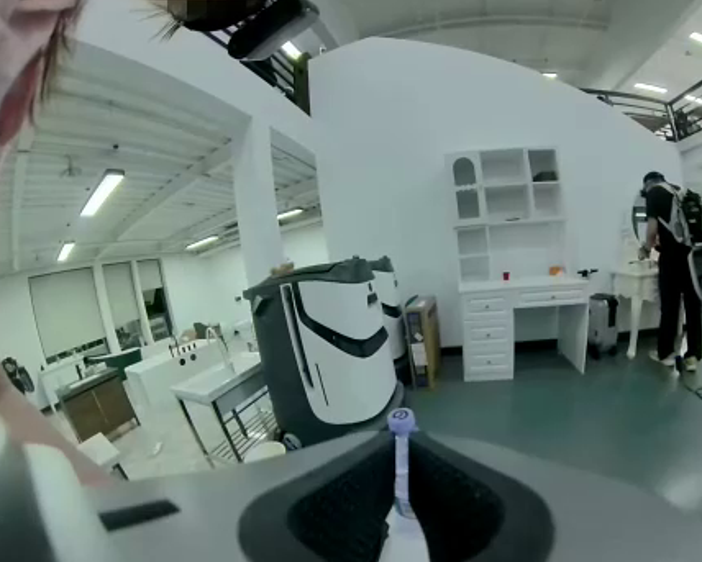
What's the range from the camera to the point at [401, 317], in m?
About 2.061 meters.

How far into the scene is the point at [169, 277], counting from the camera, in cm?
It's roughly 511.0 centimeters from the lens.

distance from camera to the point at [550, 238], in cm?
The point at [550, 238] sits about 178.8 centimeters away.

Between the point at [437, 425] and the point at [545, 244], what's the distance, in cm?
Straight line: 181.8 centimeters.

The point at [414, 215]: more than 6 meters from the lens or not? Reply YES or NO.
NO

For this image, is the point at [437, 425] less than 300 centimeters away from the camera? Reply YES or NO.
YES

